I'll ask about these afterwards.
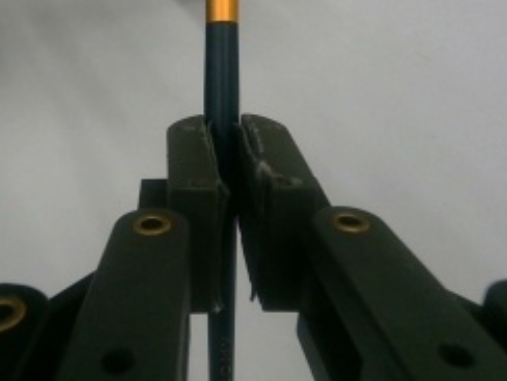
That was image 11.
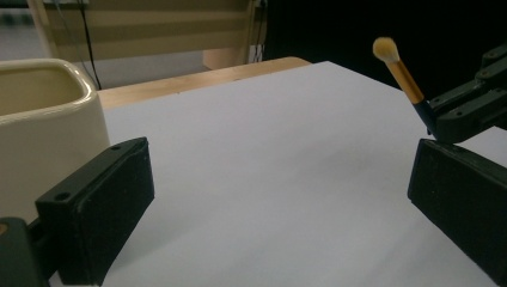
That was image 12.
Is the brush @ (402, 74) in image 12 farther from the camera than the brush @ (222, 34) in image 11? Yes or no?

Yes.

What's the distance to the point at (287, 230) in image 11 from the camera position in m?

~0.078 meters.

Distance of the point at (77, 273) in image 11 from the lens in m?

~0.195 meters.

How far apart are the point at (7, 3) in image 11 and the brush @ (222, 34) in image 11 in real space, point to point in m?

~0.269 meters.

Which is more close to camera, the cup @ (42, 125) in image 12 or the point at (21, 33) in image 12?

The cup @ (42, 125) in image 12.

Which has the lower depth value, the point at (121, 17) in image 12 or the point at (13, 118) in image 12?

The point at (13, 118) in image 12.

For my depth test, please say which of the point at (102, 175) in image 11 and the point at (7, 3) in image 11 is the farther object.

The point at (7, 3) in image 11.

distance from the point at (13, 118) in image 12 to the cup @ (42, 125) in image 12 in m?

~0.010 meters.

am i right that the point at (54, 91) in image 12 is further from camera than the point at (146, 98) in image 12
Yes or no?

No.

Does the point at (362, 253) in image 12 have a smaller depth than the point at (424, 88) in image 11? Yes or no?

Yes.

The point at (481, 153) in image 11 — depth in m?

~0.250 meters.

